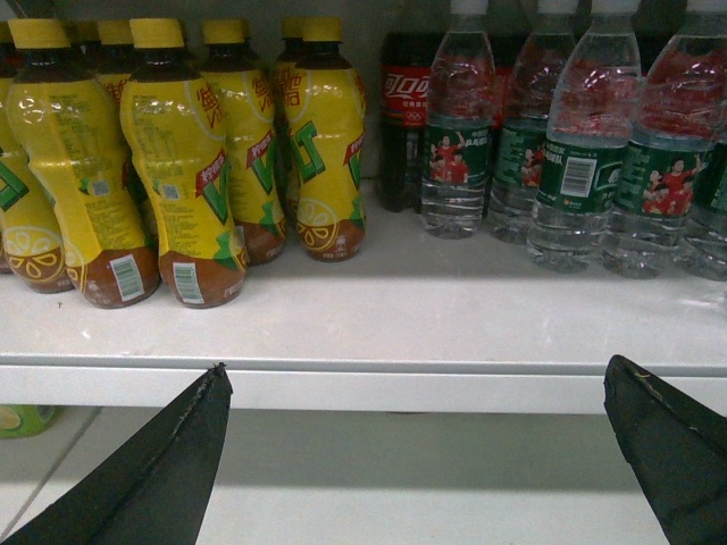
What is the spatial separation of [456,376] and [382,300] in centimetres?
10.1

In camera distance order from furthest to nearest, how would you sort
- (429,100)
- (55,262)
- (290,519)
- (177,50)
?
(290,519) > (429,100) > (55,262) > (177,50)

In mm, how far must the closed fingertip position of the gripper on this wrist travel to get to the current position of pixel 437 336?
252

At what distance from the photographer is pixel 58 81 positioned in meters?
0.295

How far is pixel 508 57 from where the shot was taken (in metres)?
0.428

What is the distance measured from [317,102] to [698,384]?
0.350m

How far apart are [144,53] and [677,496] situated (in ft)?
1.138

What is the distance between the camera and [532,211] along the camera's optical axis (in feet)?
1.414

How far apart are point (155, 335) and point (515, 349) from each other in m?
0.269

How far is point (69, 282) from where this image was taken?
0.390 m

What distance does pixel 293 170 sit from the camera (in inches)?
16.47

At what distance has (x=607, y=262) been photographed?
42.7 centimetres

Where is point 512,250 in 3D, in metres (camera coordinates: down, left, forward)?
(-0.034, -0.143, 0.469)

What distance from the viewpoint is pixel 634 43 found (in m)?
0.347

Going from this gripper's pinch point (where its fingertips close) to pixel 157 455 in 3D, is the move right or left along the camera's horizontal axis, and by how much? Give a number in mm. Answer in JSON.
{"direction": "left", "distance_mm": 43}

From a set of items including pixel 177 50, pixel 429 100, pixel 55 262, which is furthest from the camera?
pixel 429 100

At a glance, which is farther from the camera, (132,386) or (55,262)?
(55,262)

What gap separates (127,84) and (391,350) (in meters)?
0.253

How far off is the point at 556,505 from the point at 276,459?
12.70 inches

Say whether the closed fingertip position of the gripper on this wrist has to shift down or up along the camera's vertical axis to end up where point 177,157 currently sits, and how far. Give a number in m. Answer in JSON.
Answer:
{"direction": "up", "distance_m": 0.108}

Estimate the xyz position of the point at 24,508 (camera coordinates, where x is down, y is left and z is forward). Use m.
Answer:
(0.247, 0.382, 0.499)

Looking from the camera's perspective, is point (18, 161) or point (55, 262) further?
point (55, 262)

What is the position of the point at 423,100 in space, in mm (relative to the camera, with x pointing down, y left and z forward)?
(-187, -51, 464)

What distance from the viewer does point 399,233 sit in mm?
503

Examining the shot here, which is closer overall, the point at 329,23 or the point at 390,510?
the point at 329,23

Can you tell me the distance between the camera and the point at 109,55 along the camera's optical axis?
0.348 m

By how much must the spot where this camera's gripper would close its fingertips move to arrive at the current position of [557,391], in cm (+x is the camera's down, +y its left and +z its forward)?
(5.3, -12.0, 21.9)
